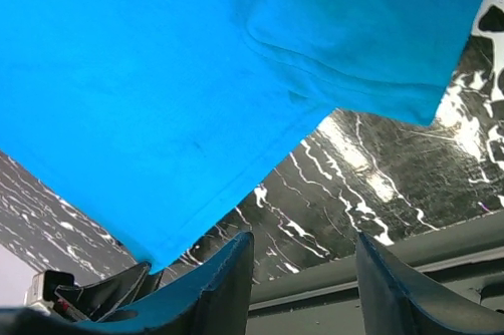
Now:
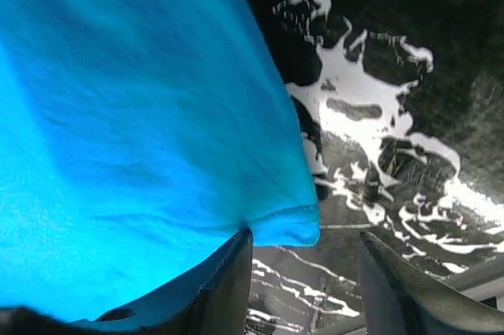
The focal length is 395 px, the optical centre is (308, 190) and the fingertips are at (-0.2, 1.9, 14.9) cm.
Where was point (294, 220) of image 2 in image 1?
[422, 96]
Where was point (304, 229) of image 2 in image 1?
[426, 108]
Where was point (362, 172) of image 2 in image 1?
[481, 82]
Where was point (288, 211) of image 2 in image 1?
[421, 86]
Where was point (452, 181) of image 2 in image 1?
out of view
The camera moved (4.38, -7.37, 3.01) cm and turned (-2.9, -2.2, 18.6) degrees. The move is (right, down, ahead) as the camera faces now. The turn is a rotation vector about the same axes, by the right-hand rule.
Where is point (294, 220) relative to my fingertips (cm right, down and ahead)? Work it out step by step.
Same point in image 1: (422, 96)
Lens distortion: small
Without the rotation = (422, 96) rotated by (2.9, 2.2, -18.6) degrees = (400, 39)
Parallax in y = 39 - 220 = -181 px
Pixels from centre = 39 - 190 = -151 px
Depth = (focal length * move down - pixels from centre * move ahead) / parallax = (395 * (-7.37) - (-151) * 3.01) / (-181) = (-2911.15 - (-454.51)) / (-181) = -2456.64 / (-181) = 13.6 cm
Right of the camera = (x - centre x) * depth / focal length = (294 - 308) * 13.6 / 395 = -0.5 cm
Down from the camera = (y - centre y) * depth / focal length = (220 - 190) * 13.6 / 395 = 1.0 cm
Offset = (right, down, depth) - fingertips = (-0.5, 1.0, 13.6) - (-0.2, 1.9, 14.9) = (-0.3, -0.9, -1.3) cm
Would closing now pinch that exact spot? maybe
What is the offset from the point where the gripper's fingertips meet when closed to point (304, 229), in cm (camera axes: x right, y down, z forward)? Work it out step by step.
Same point in image 1: (426, 108)
Lens distortion: small
Without the rotation = (426, 108) rotated by (2.9, 2.2, -18.6) degrees = (408, 49)
Parallax in y = 49 - 229 = -180 px
Pixels from centre = 49 - 190 = -141 px
Depth = (focal length * move down - pixels from centre * move ahead) / parallax = (395 * (-7.37) - (-141) * 3.01) / (-180) = (-2911.15 - (-424.41)) / (-180) = -2486.74 / (-180) = 13.8 cm
Right of the camera = (x - centre x) * depth / focal length = (304 - 308) * 13.8 / 395 = -0.1 cm
Down from the camera = (y - centre y) * depth / focal length = (229 - 190) * 13.8 / 395 = 1.4 cm
Offset = (right, down, depth) - fingertips = (-0.1, 1.4, 13.8) - (-0.2, 1.9, 14.9) = (0.1, -0.5, -1.1) cm
Would closing now pinch that exact spot? maybe
